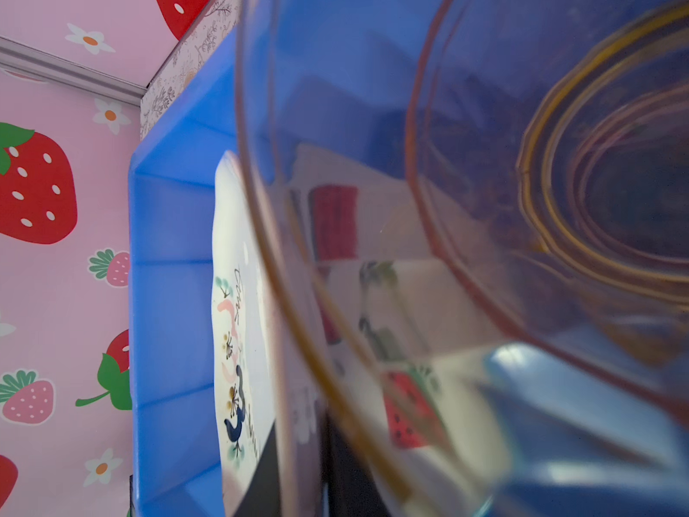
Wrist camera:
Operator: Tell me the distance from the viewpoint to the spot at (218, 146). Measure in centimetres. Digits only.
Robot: 16.6
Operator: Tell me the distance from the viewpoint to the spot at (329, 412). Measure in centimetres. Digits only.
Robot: 8.1
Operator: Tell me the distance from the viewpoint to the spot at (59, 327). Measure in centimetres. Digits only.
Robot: 46.6
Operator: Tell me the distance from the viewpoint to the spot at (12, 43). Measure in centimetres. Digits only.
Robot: 39.1
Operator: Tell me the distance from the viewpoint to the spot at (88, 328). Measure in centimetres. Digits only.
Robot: 50.0
